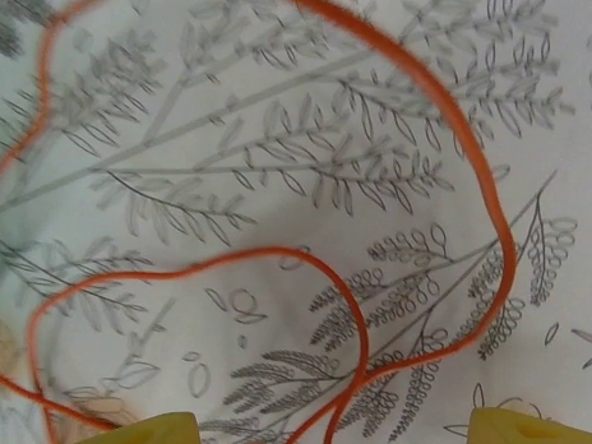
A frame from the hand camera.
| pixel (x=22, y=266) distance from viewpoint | 131mm |
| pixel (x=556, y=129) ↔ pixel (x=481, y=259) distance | 31mm |
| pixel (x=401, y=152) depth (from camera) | 106mm |
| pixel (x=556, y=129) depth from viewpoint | 99mm |
